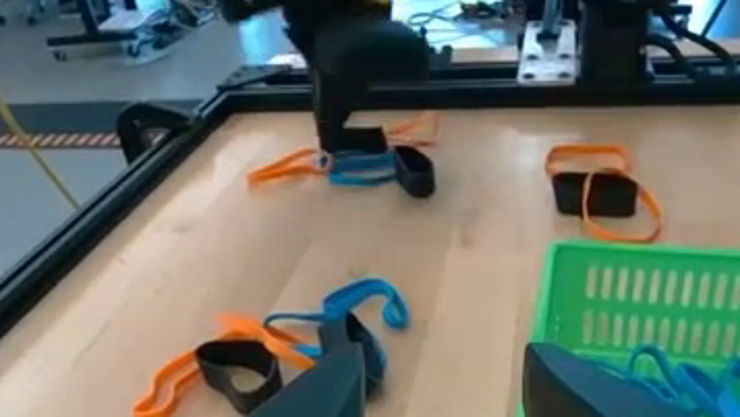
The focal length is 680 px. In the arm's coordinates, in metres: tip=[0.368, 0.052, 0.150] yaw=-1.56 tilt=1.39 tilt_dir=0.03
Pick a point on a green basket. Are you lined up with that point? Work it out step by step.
Green basket: at (718, 303)
Spot straight below the gripper: below the picture
Offset right in the picture ≈ 0.130 m
Offset up in the picture ≈ 0.171 m
Picture right, in the arm's axes = (cos(yaw), sin(yaw)) = (cos(-1.56), sin(-1.56)) = (0.011, -1.000)
Picture up, in the arm's axes = (-sin(yaw), cos(yaw)) = (1.000, 0.011)
Move = offset right × picture right + offset up × picture up = 0.130 × (0.011, -1.000) + 0.171 × (1.000, 0.011) = (0.172, -0.128) m
Goal = tip + move = (0.368, 0.052) + (0.172, -0.128) = (0.540, -0.076) m
Distance to move = √(0.172² + (-0.128)²) = 0.214 m
Lined up (within 0.02 m)? 0.214 ≥ 0.02, so no
